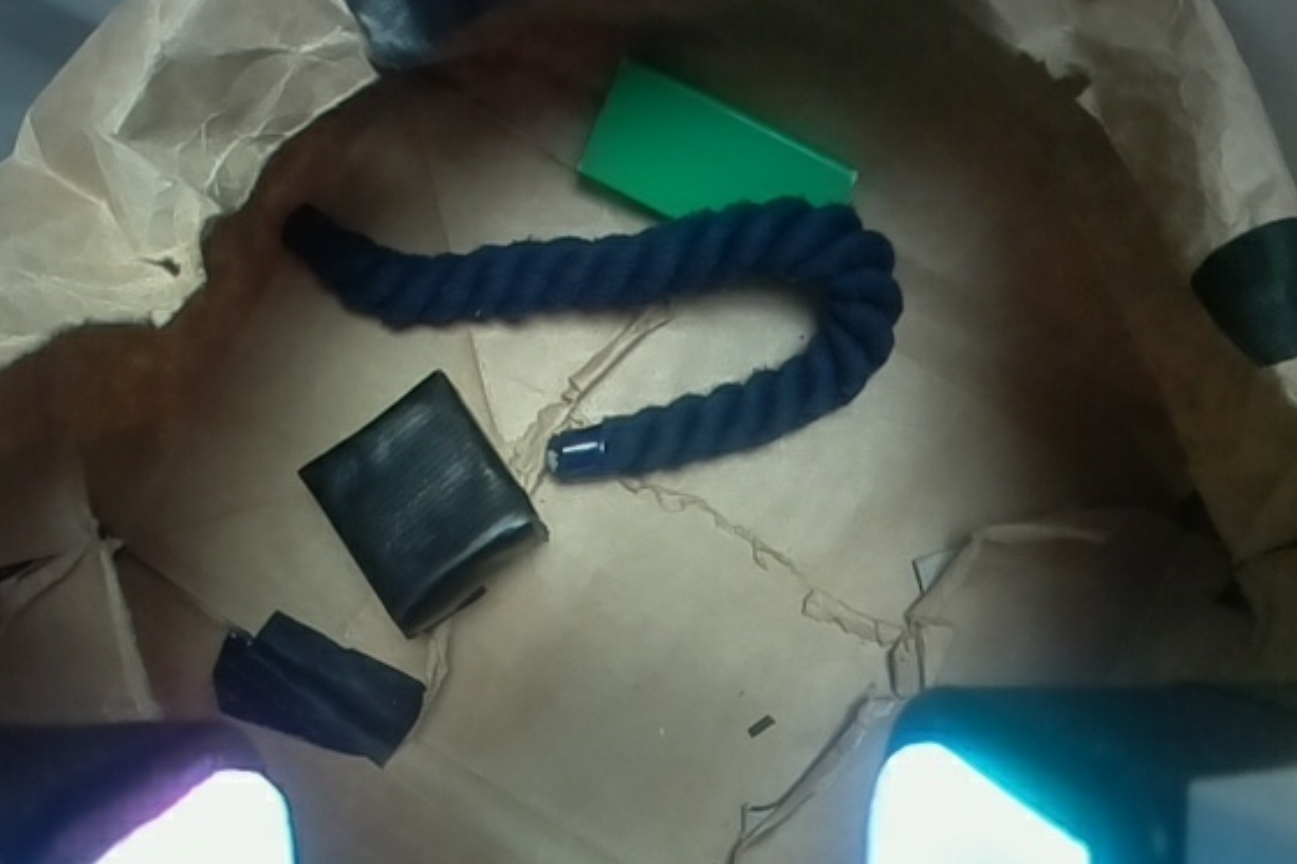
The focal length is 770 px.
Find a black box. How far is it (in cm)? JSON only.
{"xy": [422, 503], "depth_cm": 17.3}
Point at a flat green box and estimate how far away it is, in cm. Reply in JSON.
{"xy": [712, 151], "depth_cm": 17.3}
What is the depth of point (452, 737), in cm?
20.1
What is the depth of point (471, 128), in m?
0.196
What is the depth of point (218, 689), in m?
0.201
